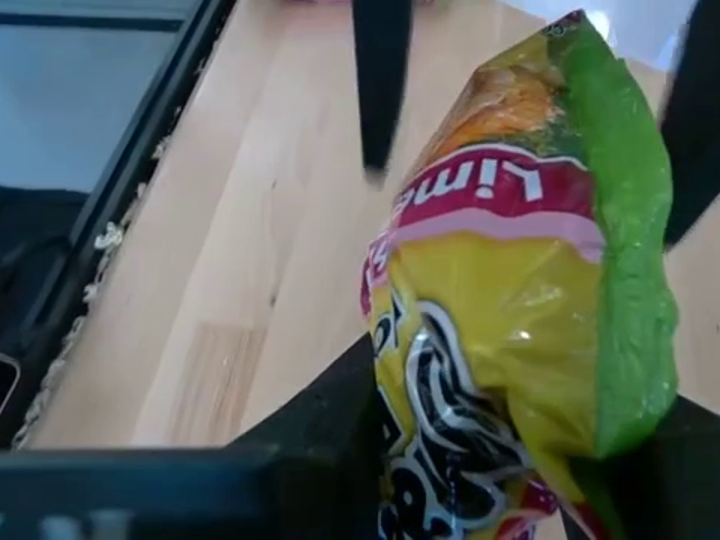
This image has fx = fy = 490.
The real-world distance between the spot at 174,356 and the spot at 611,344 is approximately 21 cm.
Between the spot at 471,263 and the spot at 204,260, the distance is 21 cm.
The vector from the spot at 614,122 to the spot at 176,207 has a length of 25 cm.
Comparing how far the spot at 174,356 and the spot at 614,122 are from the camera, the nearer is the spot at 614,122.
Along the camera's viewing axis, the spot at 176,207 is 28 cm out.
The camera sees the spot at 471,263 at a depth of 7 cm.
